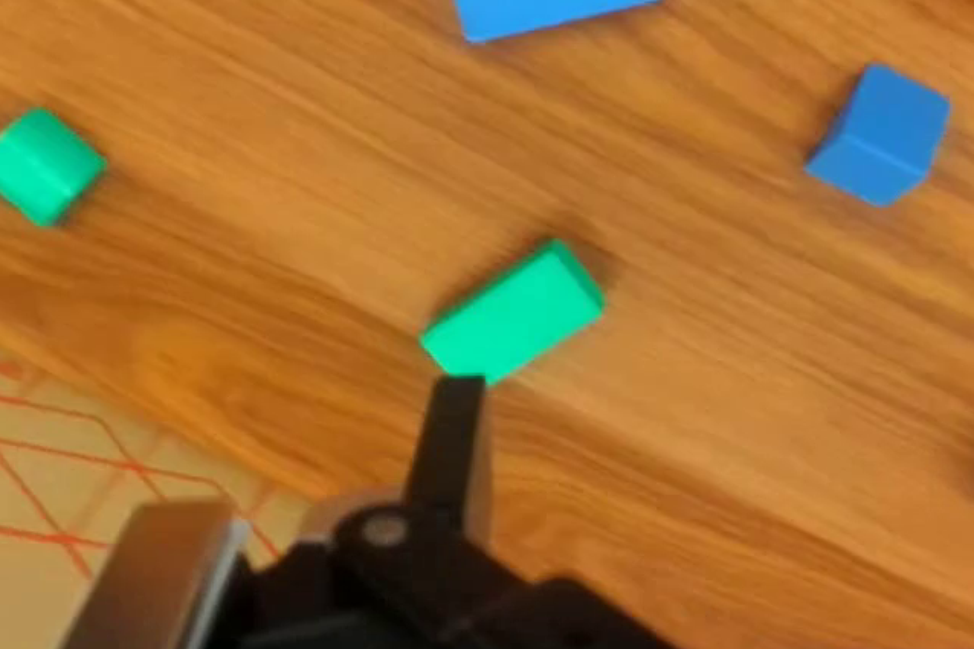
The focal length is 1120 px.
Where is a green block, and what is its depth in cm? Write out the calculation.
Location: (536, 304)
Opposite edges: (489, 285), (538, 355)
Size in the image = sqrt((538 - 489)**2 + (355 - 285)**2) = 85 px
Physical size ~ 3.0 cm
Depth = focal length * physical size / size in the image = 1120 * 3.0 / 85 = 39.5 cm
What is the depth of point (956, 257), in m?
0.36
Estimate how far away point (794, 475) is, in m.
0.41
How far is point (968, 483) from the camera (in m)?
0.40
